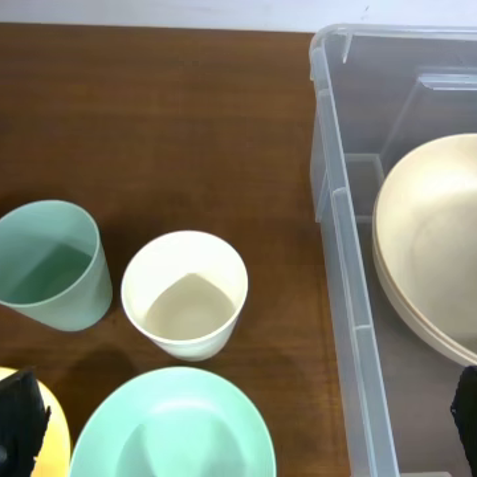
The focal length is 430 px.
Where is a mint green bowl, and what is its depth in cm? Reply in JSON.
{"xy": [178, 425], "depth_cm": 30.1}
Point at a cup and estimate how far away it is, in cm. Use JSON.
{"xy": [43, 272], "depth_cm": 33.6}
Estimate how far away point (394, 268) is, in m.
0.333
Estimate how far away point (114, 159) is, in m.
0.425
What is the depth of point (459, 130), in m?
0.392
